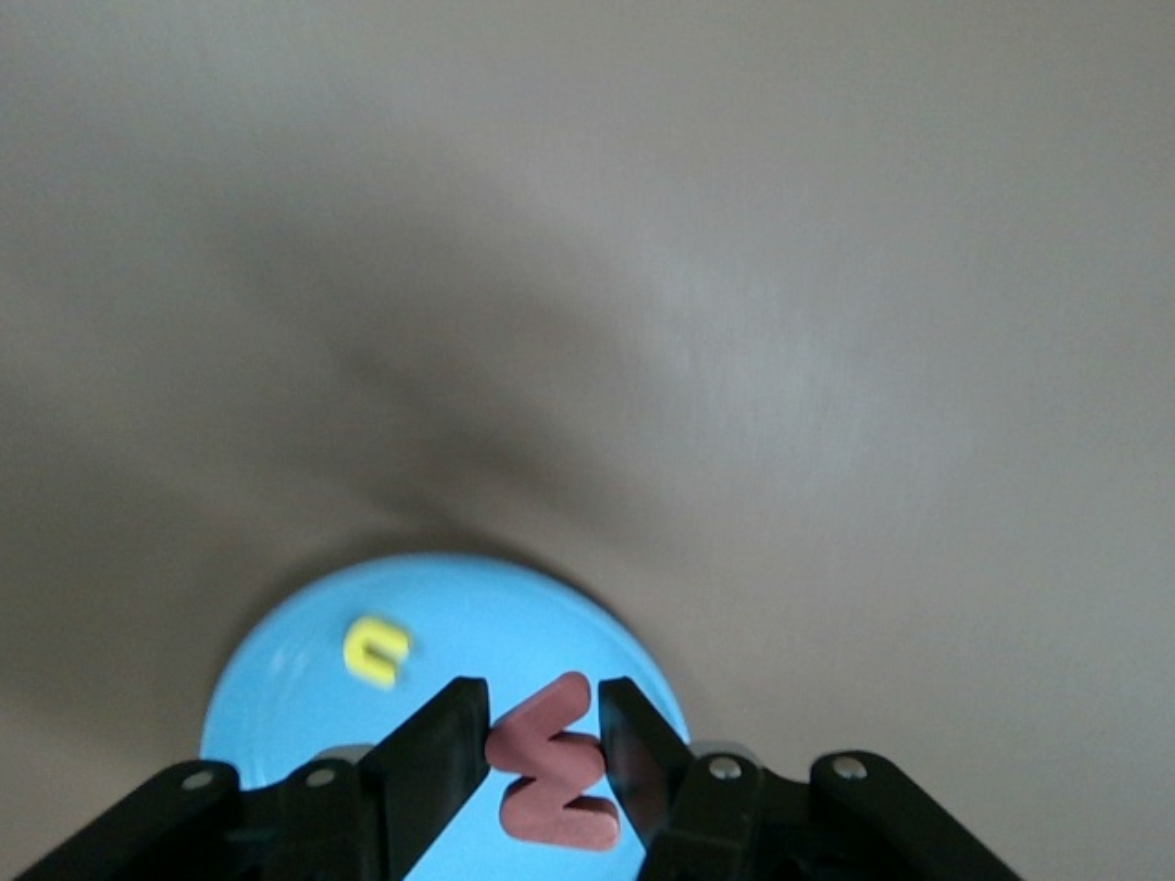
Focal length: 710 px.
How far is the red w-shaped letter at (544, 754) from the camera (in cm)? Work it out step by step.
Actual span ≈ 3.1 cm
Edges: (532, 696), (565, 846)
Span in the image = √((565 - 532)² + (846 - 696)²) = 154 px
Distance from the camera = focal length · actual span / span in the image = 710 · 3.1 / 154 = 14.3 cm
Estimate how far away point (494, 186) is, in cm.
26.1
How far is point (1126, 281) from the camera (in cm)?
26.3
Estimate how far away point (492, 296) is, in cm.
26.8
